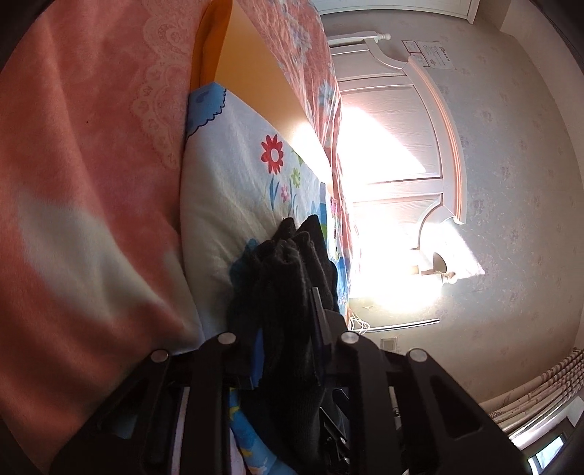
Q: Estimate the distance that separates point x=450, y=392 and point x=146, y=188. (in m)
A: Approximately 0.135 m.
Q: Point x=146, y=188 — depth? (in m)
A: Maybe 0.078 m.
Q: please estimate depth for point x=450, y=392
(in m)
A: Somewhere near 0.045 m.
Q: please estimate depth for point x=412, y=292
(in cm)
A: It's 96.4 cm away.
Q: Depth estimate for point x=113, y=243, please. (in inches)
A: 2.4 in, roughly.
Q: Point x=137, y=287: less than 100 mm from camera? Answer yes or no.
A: yes
